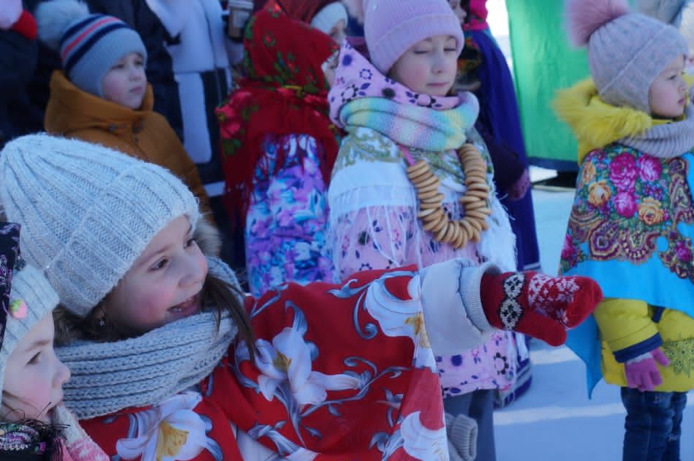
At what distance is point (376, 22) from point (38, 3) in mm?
1204

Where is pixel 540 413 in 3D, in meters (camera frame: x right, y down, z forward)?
(0.72, 0.69, 4.09)

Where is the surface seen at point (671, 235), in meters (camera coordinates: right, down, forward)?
(0.80, 0.01, 2.70)

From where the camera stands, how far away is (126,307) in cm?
158

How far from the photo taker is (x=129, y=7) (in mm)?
3703

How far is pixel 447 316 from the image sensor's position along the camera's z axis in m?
1.56

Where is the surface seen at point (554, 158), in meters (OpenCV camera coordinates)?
(1.32, -0.46, 7.01)

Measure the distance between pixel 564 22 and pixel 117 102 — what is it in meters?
1.29

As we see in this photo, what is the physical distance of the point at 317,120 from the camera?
316cm

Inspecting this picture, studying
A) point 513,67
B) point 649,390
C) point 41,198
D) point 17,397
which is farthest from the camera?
point 513,67

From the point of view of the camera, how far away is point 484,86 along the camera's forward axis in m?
4.44

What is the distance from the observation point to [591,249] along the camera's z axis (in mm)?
2717

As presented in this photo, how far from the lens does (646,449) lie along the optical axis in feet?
9.39

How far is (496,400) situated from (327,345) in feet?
8.83

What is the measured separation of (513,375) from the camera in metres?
2.63

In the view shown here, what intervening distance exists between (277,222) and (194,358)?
4.86 ft

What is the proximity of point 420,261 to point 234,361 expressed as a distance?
1002 mm

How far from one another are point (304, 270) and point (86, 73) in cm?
89

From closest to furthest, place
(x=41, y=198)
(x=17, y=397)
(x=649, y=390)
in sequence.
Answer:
(x=17, y=397), (x=41, y=198), (x=649, y=390)

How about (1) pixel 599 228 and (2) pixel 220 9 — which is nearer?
(1) pixel 599 228

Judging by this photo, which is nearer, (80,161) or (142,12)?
(80,161)

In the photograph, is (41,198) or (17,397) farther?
(41,198)

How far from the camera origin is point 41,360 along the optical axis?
4.23 ft
